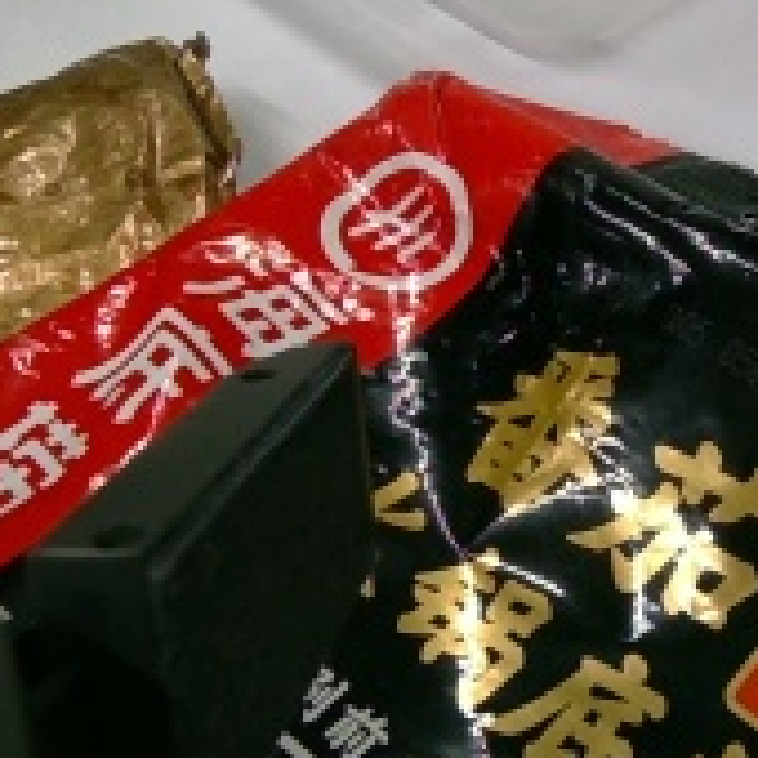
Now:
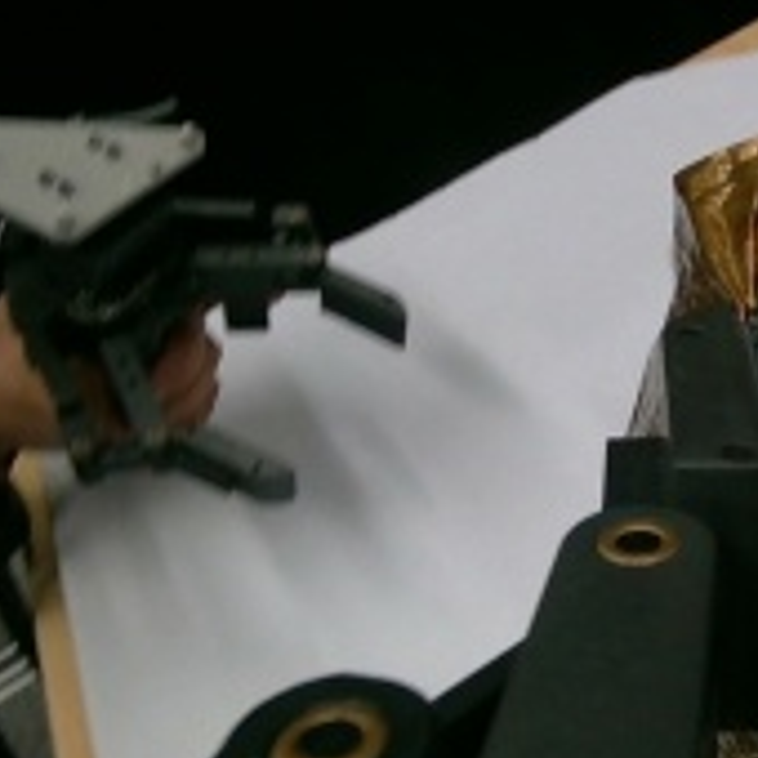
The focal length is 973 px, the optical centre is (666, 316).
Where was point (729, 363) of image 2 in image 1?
moved
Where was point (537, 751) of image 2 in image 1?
on the gripper
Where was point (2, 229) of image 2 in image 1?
out of view
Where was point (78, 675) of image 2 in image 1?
out of view
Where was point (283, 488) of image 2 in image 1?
out of view
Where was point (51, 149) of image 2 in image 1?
out of view
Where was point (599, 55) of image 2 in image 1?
out of view
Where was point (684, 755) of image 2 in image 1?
on the gripper
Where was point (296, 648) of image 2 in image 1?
out of view
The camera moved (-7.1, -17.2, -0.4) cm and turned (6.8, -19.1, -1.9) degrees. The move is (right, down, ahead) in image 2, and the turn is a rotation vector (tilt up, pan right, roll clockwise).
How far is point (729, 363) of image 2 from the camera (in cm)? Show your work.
In image 1: it moved, so can't triangulate
Depth by eye ≈ 10.0 cm
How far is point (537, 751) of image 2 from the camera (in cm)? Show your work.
In image 1: it moves with the camera, so can't triangulate
Depth by eye ≈ 5.2 cm
